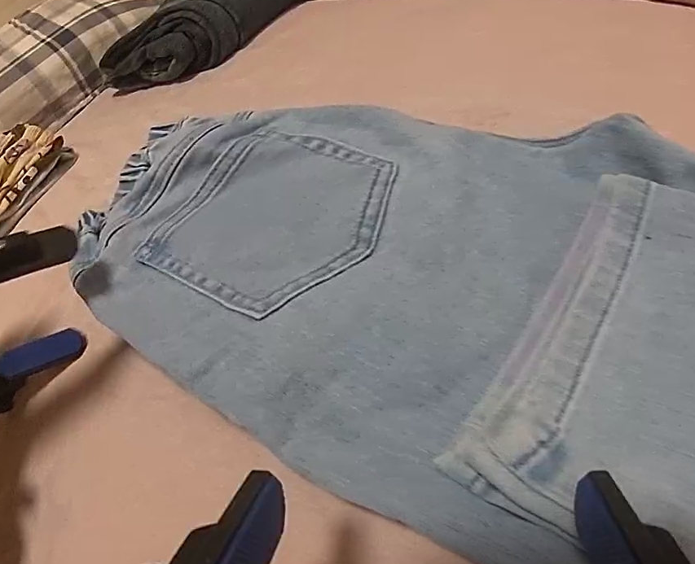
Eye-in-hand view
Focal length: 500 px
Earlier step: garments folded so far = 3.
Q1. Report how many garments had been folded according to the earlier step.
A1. 3 garments

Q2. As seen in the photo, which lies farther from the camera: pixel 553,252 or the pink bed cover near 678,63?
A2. The pink bed cover near 678,63.

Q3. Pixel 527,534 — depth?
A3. Approximately 12.5 centimeters.

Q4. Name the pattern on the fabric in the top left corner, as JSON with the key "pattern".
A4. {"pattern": "plaid"}

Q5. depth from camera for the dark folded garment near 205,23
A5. Approximately 49.3 centimeters.

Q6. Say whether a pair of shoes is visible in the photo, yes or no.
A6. No

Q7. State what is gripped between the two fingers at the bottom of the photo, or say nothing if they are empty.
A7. Nothing

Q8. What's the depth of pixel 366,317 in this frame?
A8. Approximately 19.3 centimeters.

